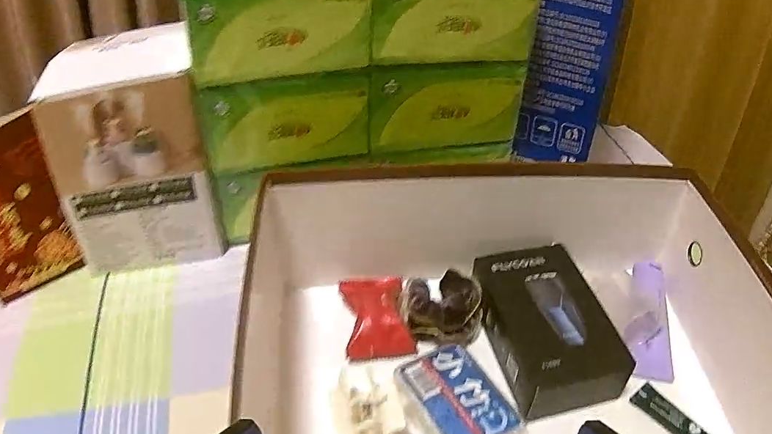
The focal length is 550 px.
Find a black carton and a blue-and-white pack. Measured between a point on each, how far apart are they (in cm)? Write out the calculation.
Black carton: at (550, 331), depth ≈ 37.5 cm
Blue-and-white pack: at (460, 407), depth ≈ 34.5 cm
Gap across the image ≈ 8.0 cm
Depth gap = 37.5 - 34.5 = 3.0 cm
Distance = sqrt(gap across the image^2 + depth gap^2) = sqrt(8.0^2 + 3.0^2) = 8.5 cm
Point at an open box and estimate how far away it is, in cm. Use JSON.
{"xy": [432, 217], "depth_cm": 41.1}
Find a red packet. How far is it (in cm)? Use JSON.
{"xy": [376, 318], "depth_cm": 40.9}
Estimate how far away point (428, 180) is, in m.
0.388
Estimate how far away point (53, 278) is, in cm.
42.8
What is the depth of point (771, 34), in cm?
67.1
